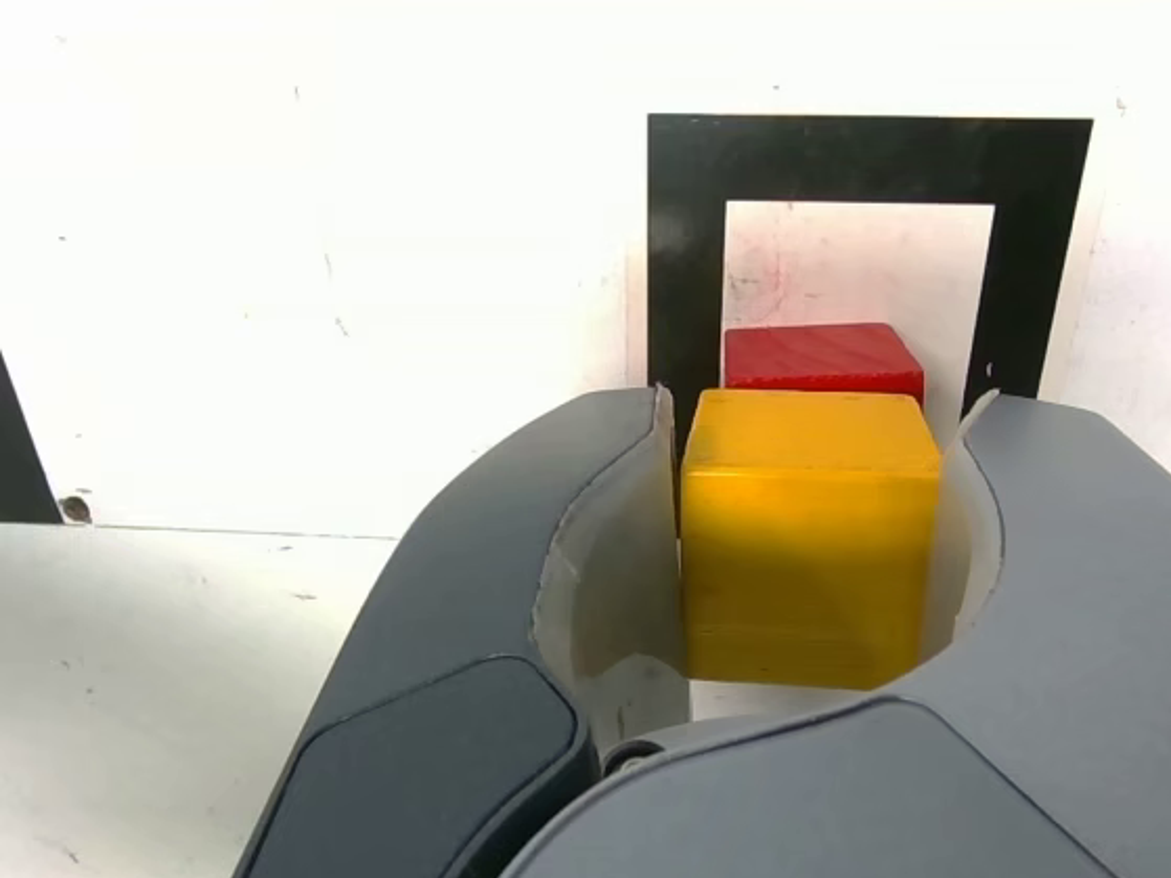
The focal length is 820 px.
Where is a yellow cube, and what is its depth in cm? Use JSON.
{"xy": [807, 497], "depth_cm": 11.5}
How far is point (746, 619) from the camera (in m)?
0.123
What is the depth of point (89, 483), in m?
0.228
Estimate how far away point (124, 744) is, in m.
0.269
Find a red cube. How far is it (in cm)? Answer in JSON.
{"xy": [807, 357], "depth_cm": 17.8}
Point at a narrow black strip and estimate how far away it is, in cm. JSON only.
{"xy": [1021, 166], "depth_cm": 18.1}
